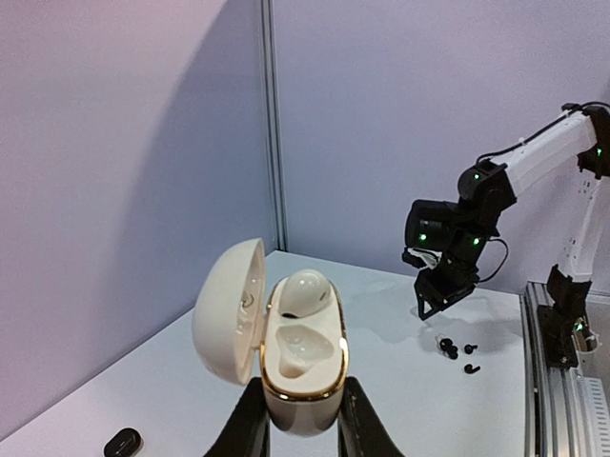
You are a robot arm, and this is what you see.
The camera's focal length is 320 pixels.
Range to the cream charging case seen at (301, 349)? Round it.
8 centimeters
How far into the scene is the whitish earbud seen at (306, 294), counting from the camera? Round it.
9 centimeters
